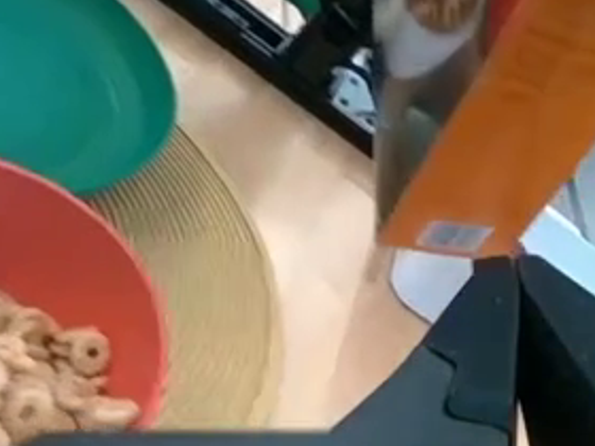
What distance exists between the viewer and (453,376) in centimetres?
6.7

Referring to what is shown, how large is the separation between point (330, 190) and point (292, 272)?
0.396 ft

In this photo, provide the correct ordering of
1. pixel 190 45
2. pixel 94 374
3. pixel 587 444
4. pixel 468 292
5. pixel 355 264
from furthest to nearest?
1. pixel 190 45
2. pixel 355 264
3. pixel 94 374
4. pixel 468 292
5. pixel 587 444

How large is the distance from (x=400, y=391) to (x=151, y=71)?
448 millimetres

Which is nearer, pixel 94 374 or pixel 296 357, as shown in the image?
pixel 94 374

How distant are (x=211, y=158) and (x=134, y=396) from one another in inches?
10.08

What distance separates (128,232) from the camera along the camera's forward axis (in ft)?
1.379

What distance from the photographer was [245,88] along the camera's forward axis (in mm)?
611

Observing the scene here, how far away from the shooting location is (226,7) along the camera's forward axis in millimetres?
638

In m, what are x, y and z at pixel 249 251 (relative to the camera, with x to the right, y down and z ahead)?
(-0.029, 0.018, 0.466)

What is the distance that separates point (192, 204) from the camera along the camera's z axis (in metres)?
0.465

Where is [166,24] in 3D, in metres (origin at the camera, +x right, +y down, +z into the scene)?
(-0.108, -0.170, 0.609)

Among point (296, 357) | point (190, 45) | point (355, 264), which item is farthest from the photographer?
point (190, 45)

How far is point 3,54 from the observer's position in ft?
1.490

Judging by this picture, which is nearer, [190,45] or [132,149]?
[132,149]

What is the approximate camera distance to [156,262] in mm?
416

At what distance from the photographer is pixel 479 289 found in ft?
0.291

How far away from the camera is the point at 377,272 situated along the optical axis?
1.758ft

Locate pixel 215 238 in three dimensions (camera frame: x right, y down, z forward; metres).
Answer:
(-0.049, 0.009, 0.458)

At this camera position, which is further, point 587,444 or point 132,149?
point 132,149

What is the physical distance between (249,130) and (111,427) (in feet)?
1.124

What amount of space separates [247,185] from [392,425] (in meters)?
0.462

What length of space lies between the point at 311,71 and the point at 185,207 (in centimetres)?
23.0
